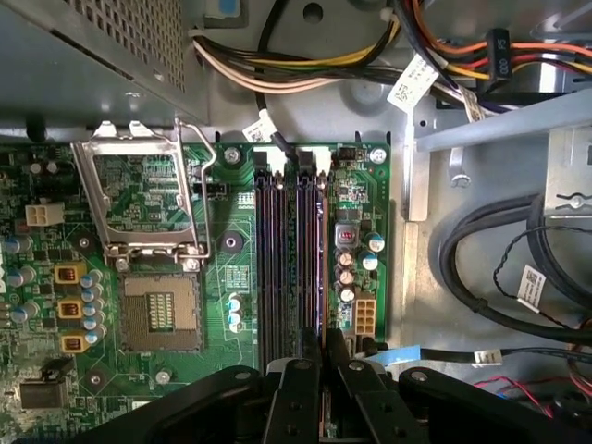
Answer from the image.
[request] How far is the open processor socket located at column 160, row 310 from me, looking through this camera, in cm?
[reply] about 18.9 centimetres
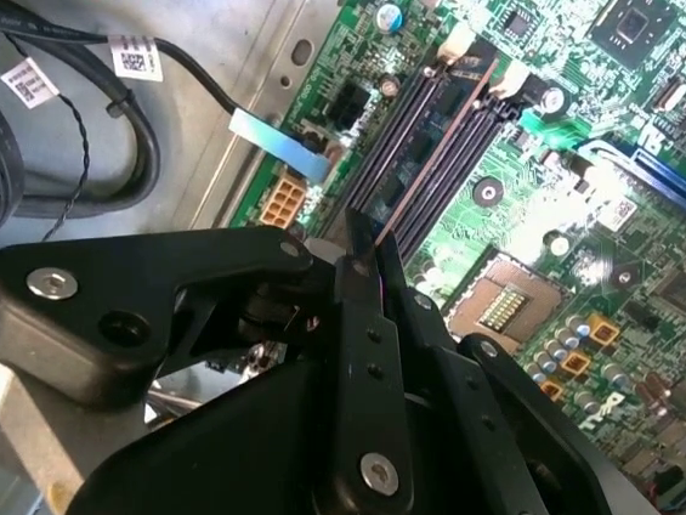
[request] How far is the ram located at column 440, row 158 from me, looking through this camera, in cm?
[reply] about 17.1 centimetres
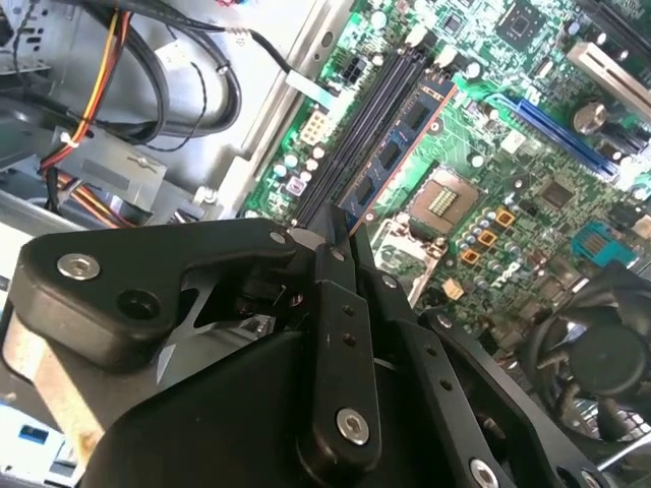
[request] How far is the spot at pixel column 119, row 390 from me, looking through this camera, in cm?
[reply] about 6.4 centimetres
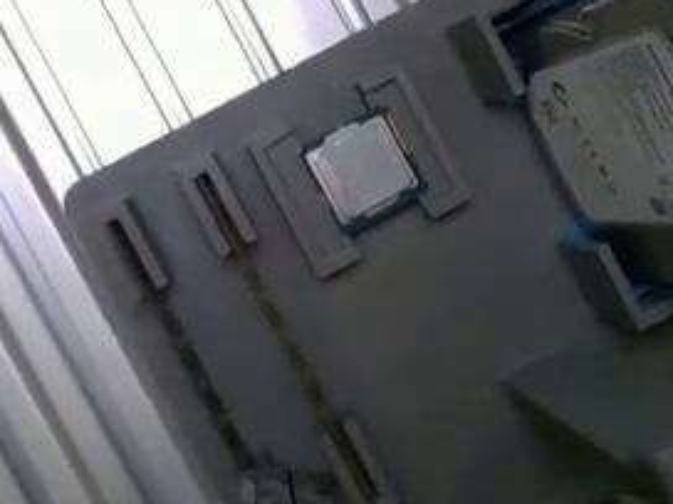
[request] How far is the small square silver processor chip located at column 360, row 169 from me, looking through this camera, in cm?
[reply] about 36.2 centimetres
